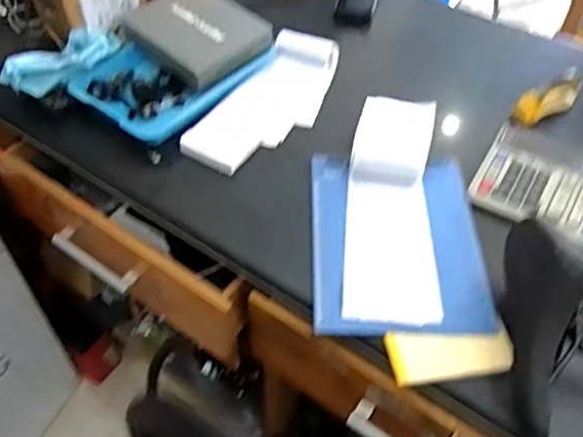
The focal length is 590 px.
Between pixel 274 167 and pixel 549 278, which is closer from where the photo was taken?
pixel 549 278

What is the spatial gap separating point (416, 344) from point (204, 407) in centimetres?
81.0

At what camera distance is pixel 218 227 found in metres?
0.940

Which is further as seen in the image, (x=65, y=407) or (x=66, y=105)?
(x=65, y=407)

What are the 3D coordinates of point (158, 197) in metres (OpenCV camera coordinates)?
(-0.207, -0.033, 0.911)

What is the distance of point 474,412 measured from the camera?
70.5 cm

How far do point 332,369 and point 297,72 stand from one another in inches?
21.17

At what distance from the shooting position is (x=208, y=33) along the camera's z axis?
1.052 m

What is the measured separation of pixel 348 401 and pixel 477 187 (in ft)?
1.204

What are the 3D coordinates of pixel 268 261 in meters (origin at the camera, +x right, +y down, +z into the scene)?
(-0.037, 0.069, 0.942)

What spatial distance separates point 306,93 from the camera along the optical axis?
1.046 meters

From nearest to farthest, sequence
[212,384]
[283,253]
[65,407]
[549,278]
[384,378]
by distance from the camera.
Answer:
[549,278] → [384,378] → [283,253] → [212,384] → [65,407]

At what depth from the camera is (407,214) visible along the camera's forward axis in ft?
2.856

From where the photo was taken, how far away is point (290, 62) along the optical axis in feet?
3.526

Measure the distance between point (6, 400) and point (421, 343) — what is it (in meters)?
1.039

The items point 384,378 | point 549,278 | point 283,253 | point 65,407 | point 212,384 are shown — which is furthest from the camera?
point 65,407

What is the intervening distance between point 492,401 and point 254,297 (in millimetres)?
331

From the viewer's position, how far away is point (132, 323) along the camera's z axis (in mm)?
1388

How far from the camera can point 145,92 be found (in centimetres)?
104.4

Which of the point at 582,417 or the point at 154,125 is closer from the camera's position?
the point at 582,417

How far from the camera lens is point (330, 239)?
0.822 meters

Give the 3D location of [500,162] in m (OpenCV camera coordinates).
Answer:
(0.317, -0.085, 0.919)

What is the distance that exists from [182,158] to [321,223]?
0.886 ft
